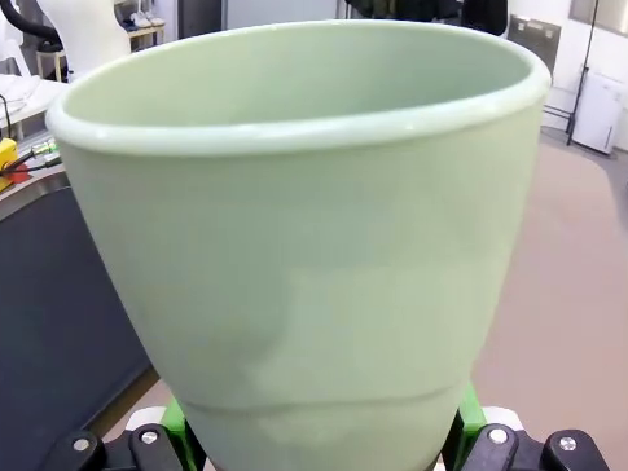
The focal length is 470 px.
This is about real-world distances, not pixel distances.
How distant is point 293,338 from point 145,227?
0.087 feet

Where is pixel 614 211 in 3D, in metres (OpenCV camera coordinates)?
(0.344, -0.028, 0.464)

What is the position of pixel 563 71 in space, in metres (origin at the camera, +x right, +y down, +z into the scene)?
(1.931, -1.271, 3.143)

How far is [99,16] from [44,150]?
0.258 metres

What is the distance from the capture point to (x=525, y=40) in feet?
10.391

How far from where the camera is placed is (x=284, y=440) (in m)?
0.086

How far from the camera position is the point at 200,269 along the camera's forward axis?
63 mm

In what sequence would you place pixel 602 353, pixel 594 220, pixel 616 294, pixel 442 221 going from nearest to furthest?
pixel 442 221
pixel 602 353
pixel 616 294
pixel 594 220

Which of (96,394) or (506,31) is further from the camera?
(506,31)

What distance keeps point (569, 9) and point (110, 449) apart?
3818mm

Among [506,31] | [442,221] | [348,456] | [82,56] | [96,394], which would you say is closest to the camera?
[442,221]

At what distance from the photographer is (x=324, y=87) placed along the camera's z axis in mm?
119

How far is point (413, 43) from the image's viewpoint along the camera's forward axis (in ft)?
0.343

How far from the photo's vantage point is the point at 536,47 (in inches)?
124.05

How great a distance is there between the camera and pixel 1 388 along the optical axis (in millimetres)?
226

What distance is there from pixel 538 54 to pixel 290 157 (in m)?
3.827

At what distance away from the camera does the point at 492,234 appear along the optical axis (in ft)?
0.225

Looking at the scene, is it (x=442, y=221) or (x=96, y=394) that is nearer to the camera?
(x=442, y=221)

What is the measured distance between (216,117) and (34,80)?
124.8 centimetres

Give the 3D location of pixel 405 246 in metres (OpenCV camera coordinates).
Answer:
(0.012, 0.001, 0.061)

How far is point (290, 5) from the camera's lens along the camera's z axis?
375.0cm

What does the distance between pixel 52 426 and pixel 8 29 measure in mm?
1143

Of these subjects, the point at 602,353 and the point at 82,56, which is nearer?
the point at 602,353
